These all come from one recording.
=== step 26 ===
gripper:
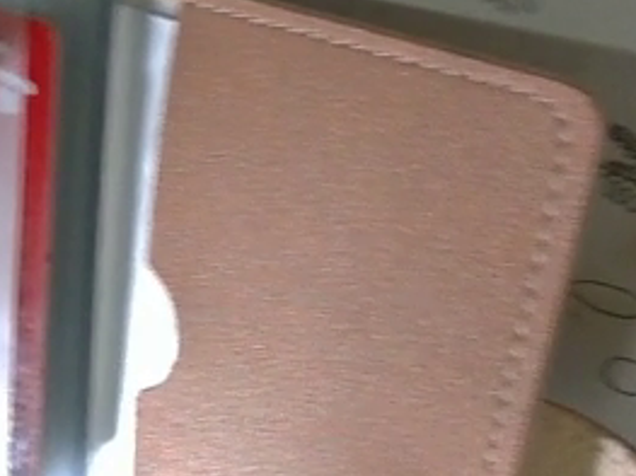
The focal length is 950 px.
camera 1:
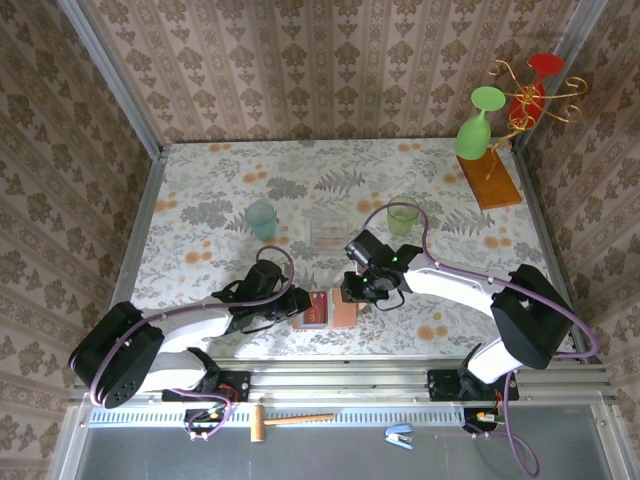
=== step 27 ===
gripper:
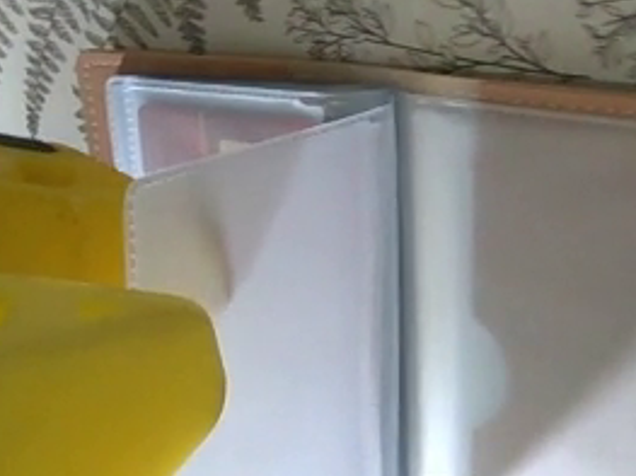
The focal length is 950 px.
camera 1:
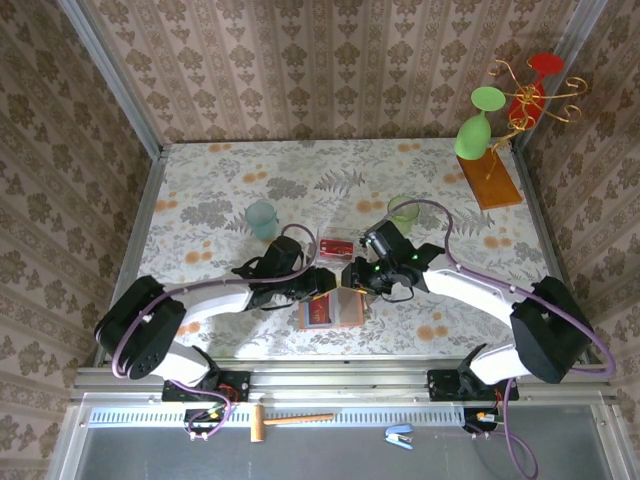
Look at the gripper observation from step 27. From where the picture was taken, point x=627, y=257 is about 143 mm away.
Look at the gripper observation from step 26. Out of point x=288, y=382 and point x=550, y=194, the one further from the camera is point x=288, y=382.
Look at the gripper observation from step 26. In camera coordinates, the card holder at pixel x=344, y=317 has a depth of 132 mm.
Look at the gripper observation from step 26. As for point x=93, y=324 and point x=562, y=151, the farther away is point x=93, y=324.
